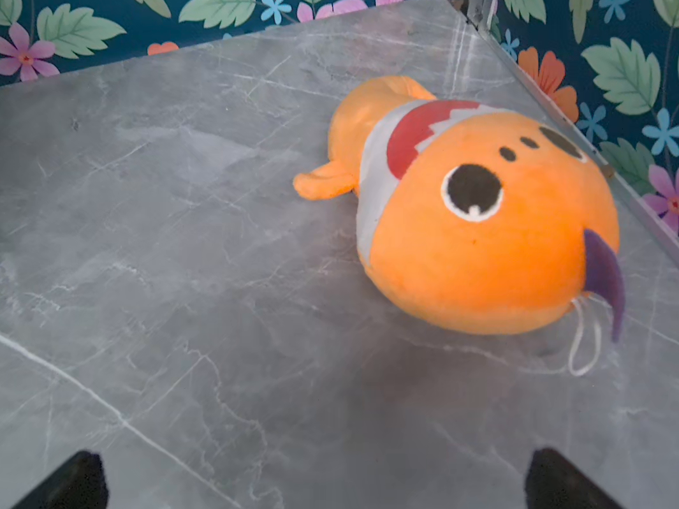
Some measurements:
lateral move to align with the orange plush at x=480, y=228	0.069 m to the right
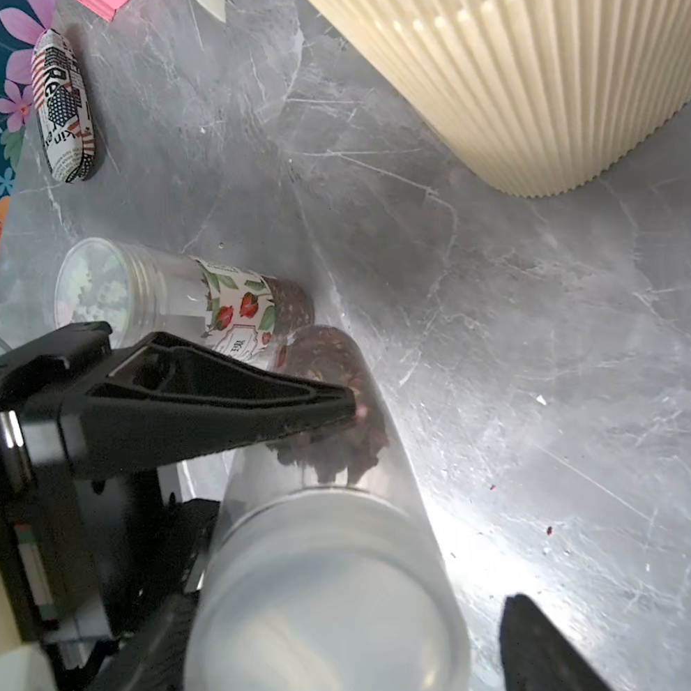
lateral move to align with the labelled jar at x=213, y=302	0.071 m to the left
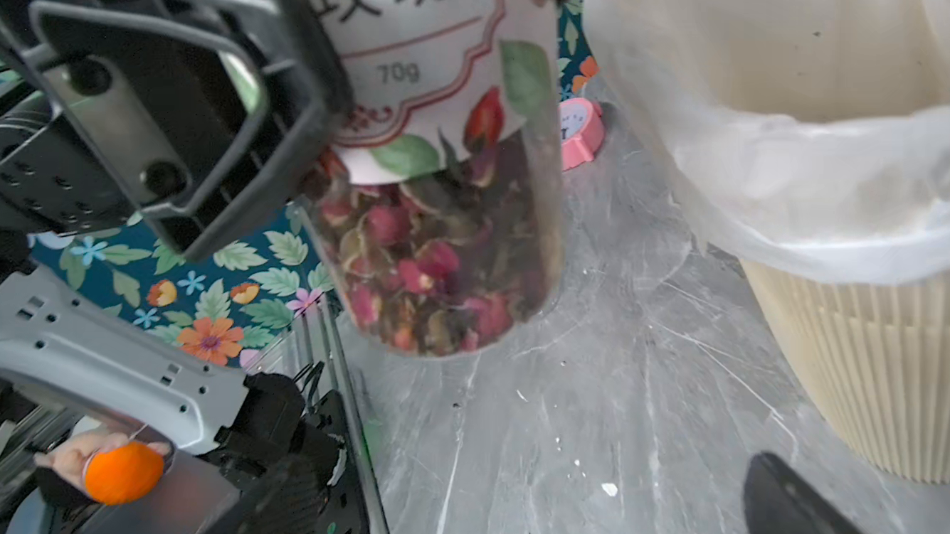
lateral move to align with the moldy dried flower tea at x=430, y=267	0.019 m to the left
